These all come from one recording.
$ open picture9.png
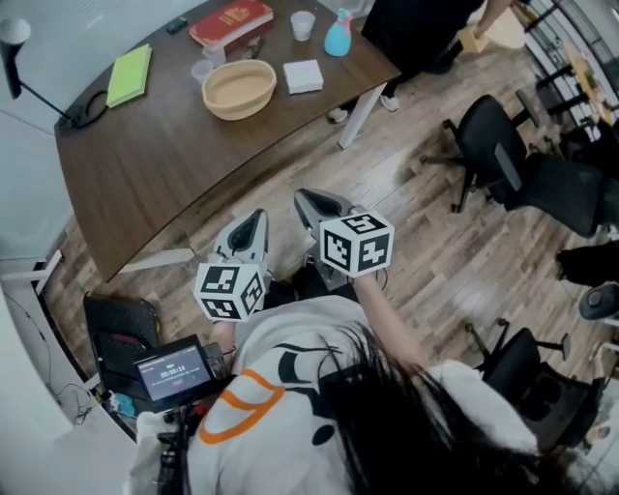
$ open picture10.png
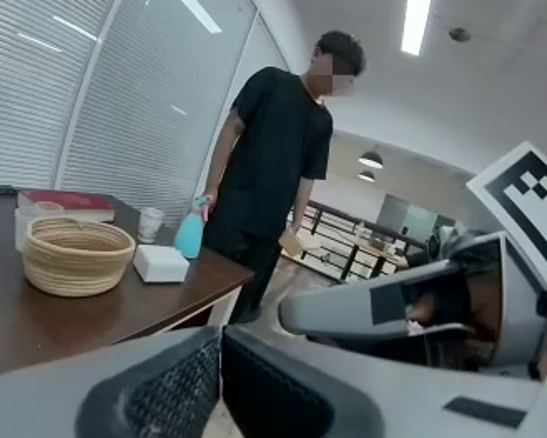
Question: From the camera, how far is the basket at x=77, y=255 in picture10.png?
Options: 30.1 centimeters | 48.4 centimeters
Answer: 30.1 centimeters

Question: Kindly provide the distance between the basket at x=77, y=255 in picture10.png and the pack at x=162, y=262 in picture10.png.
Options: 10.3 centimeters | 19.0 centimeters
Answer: 19.0 centimeters

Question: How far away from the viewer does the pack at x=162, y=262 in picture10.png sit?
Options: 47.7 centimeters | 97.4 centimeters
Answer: 47.7 centimeters

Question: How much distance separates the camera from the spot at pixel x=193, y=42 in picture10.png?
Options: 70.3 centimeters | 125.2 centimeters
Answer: 125.2 centimeters

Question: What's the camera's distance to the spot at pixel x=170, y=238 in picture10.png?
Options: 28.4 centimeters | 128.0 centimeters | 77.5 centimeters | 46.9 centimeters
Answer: 77.5 centimeters

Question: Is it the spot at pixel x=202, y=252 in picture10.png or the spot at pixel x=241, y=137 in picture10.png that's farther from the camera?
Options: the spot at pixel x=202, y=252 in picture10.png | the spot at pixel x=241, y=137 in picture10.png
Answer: the spot at pixel x=241, y=137 in picture10.png

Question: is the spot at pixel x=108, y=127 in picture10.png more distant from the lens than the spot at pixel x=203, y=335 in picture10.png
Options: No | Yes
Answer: Yes

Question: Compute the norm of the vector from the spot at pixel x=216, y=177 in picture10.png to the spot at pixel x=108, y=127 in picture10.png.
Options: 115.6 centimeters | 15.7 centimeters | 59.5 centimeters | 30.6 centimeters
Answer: 59.5 centimeters

